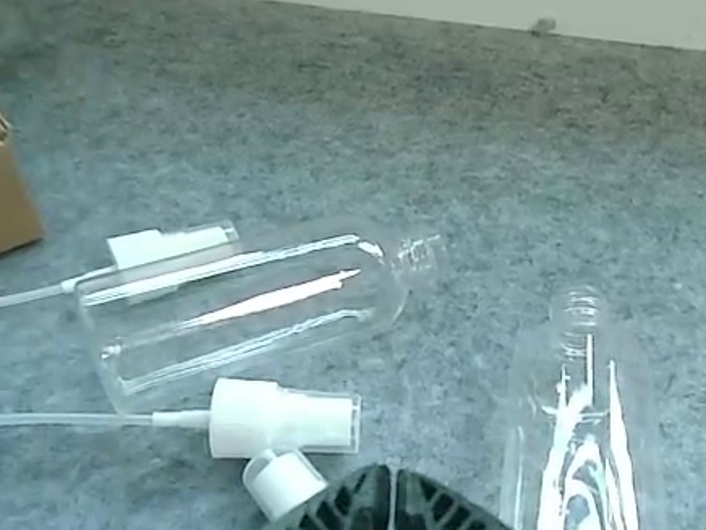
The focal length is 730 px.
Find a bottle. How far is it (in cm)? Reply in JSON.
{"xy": [582, 488], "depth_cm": 21.2}
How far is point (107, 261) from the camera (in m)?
0.26
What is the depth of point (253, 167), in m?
0.30
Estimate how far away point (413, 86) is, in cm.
35.4
